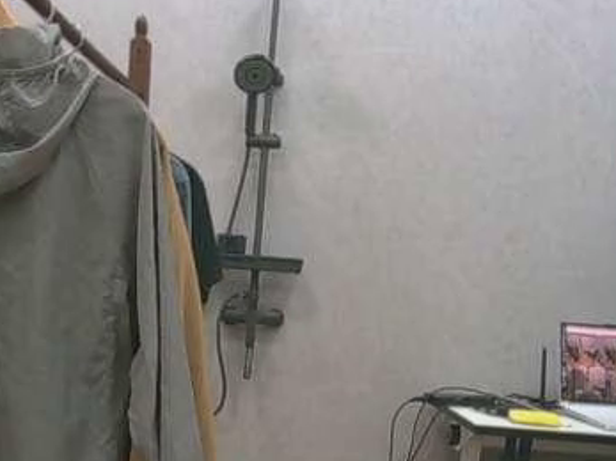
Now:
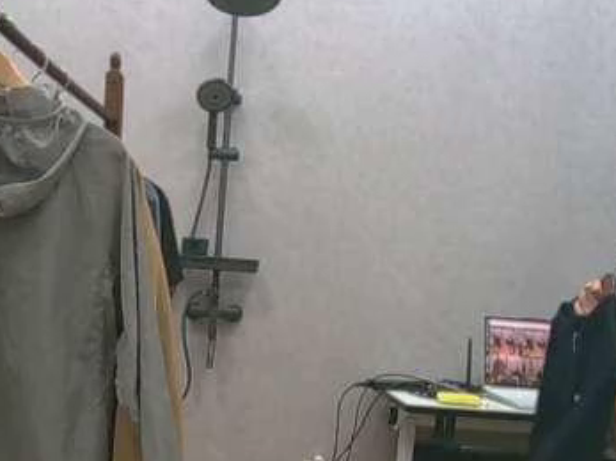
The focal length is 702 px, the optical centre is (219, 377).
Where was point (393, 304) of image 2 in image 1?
[453, 308]
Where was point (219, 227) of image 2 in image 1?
[258, 223]
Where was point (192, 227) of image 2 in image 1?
[228, 223]
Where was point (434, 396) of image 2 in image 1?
[504, 414]
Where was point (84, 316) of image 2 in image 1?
[91, 326]
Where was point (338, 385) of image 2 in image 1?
[392, 400]
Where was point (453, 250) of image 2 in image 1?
[522, 248]
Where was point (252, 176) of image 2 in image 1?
[296, 166]
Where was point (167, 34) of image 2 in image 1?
[201, 9]
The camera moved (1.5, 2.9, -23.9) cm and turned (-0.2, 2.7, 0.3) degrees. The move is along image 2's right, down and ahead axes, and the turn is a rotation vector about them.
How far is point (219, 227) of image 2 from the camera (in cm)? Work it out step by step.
Match in image 1: (258, 223)
Lens distortion: small
Corrected for the turn = (258, 223) rotated by (0.2, -2.7, -0.3) degrees = (224, 221)
Parallax in y = 221 - 227 = -6 px, too small to triangulate
Estimated depth ≈ 235.3 cm
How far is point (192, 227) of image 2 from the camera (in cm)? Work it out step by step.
Match in image 1: (228, 223)
Lens distortion: small
Corrected for the turn = (228, 223) rotated by (0.2, -2.7, -0.3) degrees = (194, 220)
Parallax in y = 220 - 227 = -7 px, too small to triangulate
Estimated depth ≈ 240.1 cm
